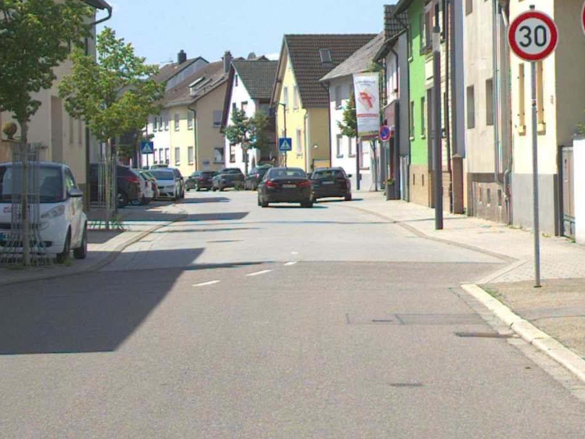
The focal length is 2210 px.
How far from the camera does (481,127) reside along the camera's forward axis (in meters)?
63.6

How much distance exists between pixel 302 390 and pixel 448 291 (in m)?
11.5

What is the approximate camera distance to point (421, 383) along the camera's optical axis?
15443mm

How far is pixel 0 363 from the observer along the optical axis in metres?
17.3

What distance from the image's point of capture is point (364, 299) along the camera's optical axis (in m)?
24.9

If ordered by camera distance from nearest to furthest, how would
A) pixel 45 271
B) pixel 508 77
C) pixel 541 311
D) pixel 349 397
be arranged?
pixel 349 397 < pixel 541 311 < pixel 45 271 < pixel 508 77

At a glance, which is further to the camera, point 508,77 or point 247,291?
point 508,77

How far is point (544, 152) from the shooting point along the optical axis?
4657 centimetres

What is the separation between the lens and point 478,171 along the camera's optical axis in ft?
208

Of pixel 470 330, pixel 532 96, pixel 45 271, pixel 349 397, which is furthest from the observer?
pixel 532 96

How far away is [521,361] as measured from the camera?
17.1m

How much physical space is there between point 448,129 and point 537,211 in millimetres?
25650

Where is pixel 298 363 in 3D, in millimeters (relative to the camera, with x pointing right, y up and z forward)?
(44, -1100, 17011)

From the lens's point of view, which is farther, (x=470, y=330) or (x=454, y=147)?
(x=454, y=147)

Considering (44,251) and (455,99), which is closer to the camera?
(44,251)

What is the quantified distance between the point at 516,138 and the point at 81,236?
17.9m

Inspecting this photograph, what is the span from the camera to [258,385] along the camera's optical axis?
603 inches

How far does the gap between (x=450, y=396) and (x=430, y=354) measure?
10.0ft

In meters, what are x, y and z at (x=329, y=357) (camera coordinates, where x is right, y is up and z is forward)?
(0.29, -1.08, 17.53)

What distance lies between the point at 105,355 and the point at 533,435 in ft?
19.4

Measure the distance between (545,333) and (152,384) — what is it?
17.6 ft

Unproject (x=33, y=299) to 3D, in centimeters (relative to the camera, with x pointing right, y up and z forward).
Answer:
(-299, -92, 2583)

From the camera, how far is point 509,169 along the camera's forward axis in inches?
2048
